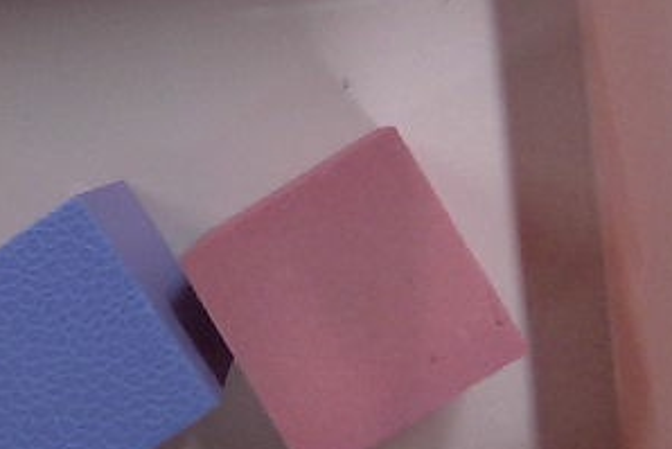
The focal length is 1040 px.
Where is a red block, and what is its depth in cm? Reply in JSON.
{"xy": [357, 305], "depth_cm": 25.2}
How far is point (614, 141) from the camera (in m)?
0.29
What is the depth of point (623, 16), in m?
0.27
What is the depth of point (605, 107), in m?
0.29
